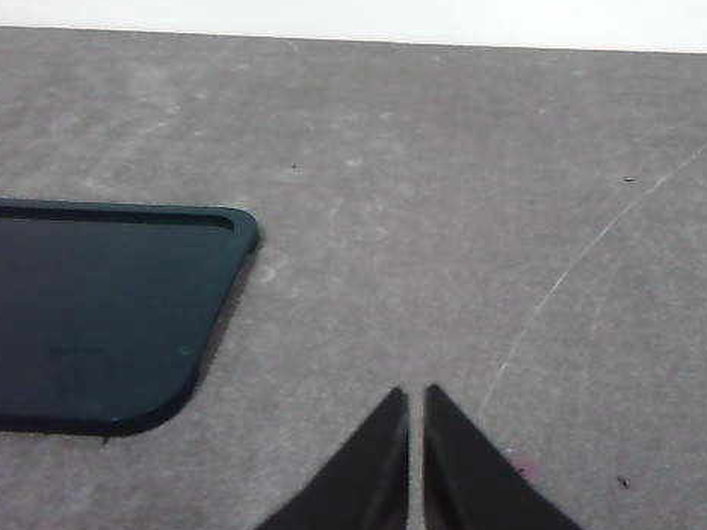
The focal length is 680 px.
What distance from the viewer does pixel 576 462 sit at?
0.255 m

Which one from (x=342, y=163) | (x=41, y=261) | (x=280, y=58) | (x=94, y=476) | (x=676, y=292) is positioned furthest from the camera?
(x=280, y=58)

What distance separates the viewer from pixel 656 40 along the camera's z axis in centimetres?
65.2

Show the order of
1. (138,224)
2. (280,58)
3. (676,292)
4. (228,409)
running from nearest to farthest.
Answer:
1. (228,409)
2. (676,292)
3. (138,224)
4. (280,58)

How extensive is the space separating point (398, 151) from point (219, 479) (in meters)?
0.286

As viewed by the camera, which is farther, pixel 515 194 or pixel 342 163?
pixel 342 163

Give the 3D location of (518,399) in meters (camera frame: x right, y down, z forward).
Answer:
(0.069, 0.057, 0.283)

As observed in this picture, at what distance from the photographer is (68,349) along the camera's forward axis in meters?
0.311

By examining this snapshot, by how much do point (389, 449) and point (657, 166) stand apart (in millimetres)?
425

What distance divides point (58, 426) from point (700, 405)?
0.257m

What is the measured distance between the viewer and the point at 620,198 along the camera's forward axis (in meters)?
0.421

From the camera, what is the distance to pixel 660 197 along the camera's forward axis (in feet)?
1.384

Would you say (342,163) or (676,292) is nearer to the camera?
(676,292)

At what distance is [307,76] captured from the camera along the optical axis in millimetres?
608

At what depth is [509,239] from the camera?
384 millimetres

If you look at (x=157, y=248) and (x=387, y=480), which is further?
(x=157, y=248)

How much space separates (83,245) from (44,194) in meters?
0.076

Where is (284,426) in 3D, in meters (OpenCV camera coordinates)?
(-0.027, 0.064, 0.275)

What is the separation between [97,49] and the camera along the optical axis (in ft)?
2.189

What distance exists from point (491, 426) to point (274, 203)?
0.690 ft

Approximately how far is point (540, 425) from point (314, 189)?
222 mm

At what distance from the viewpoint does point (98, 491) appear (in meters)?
0.254

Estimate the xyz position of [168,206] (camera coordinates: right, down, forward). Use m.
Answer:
(-0.107, -0.035, 0.409)
